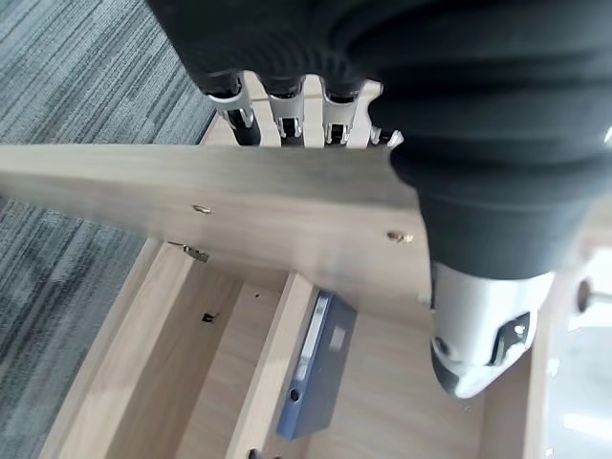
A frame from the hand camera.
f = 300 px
Looking at this photo, is the spot at pixel (x=409, y=139) or the spot at pixel (x=210, y=331) farther from where the picture was taken?
(A) the spot at pixel (x=409, y=139)
(B) the spot at pixel (x=210, y=331)
(B)
Please give distance of the spot at pixel (x=107, y=90) from the spot at pixel (x=409, y=139).
(A) 81.4 cm
(B) 168.0 cm
(A)
Determine whether the spot at pixel (x=79, y=226) is positioned at a distance of less than 30 cm from the camera.
(A) No
(B) Yes
(A)
Estimate the camera's range to the spot at pixel (x=107, y=90).
(A) 36.3 cm
(B) 20.3 cm
(C) 65.2 cm
(D) 11.3 cm
(C)
Need depth of the spot at pixel (x=174, y=70) from the camera.
(A) 39.8 cm
(B) 11.1 cm
(C) 21.0 cm
(D) 75.5 cm
(D)
